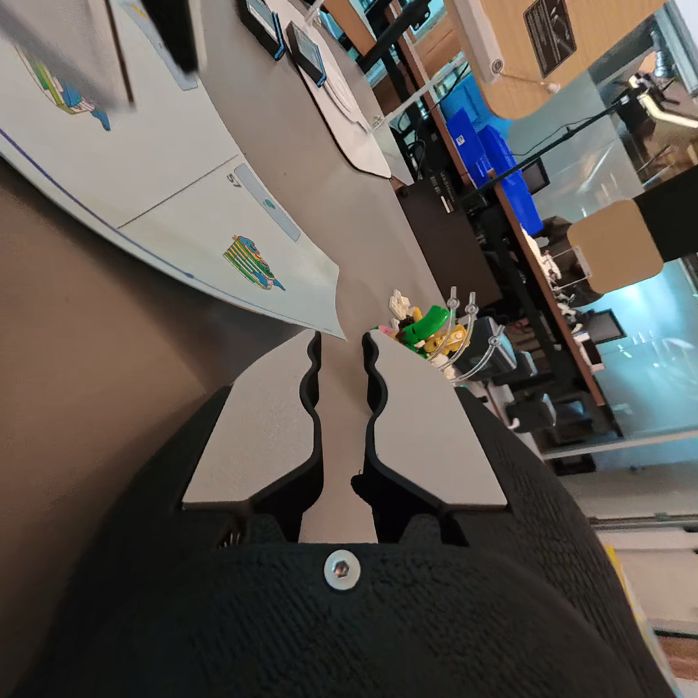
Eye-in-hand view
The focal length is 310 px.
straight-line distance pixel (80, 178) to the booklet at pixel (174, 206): 3 centimetres
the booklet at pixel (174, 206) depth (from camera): 14 centimetres
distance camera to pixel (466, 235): 56 centimetres
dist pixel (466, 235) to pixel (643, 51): 408 centimetres
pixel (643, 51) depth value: 284 centimetres
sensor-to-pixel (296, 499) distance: 7 centimetres
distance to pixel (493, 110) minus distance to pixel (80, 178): 27 centimetres
